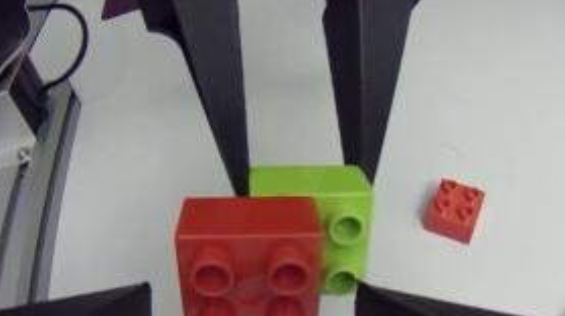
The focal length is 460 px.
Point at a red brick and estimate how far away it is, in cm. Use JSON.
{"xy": [246, 272], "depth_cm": 9.8}
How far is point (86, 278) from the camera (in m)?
0.306
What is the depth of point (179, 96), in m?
0.433
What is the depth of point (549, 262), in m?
0.249
